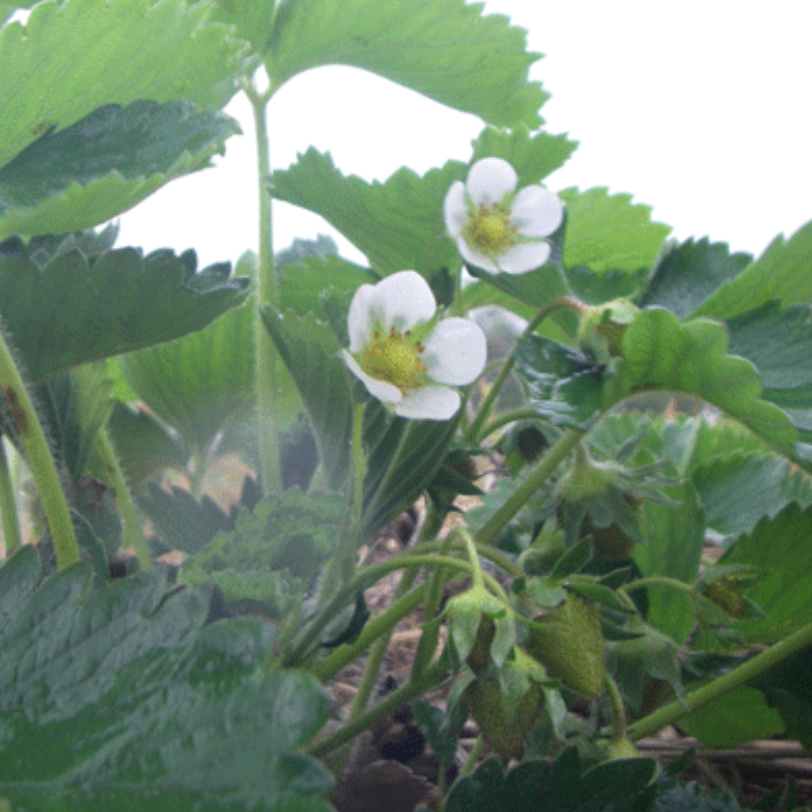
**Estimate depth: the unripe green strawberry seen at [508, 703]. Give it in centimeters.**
about 22.6 cm

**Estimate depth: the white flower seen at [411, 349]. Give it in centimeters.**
about 26.1 cm

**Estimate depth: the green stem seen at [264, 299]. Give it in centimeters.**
about 32.8 cm

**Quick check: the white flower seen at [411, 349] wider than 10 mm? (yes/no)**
yes

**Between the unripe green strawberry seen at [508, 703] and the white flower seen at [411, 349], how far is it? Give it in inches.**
about 2.6 in

